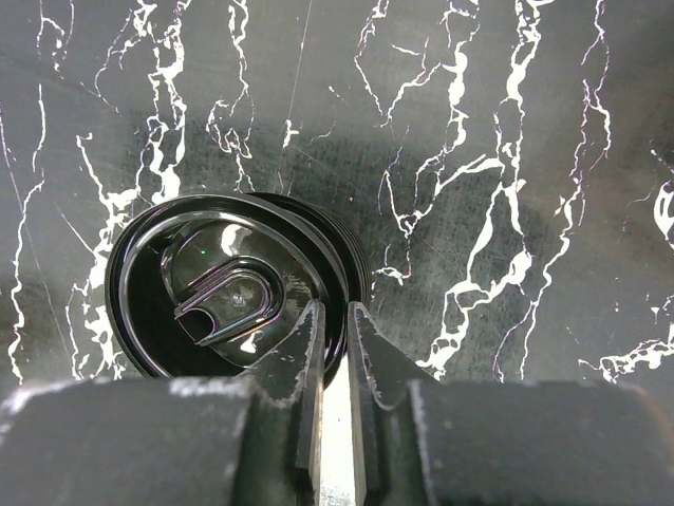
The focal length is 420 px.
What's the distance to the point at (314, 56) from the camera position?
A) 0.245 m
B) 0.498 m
A)

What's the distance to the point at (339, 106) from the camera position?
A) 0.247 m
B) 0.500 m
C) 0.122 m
A)

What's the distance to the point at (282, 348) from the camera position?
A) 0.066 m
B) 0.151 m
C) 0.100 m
C)

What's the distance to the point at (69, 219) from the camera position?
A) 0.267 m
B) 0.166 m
A)

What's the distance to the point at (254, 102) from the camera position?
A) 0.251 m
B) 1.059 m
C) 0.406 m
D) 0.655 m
A)

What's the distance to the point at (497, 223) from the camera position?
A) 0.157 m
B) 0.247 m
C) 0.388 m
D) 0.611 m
B)

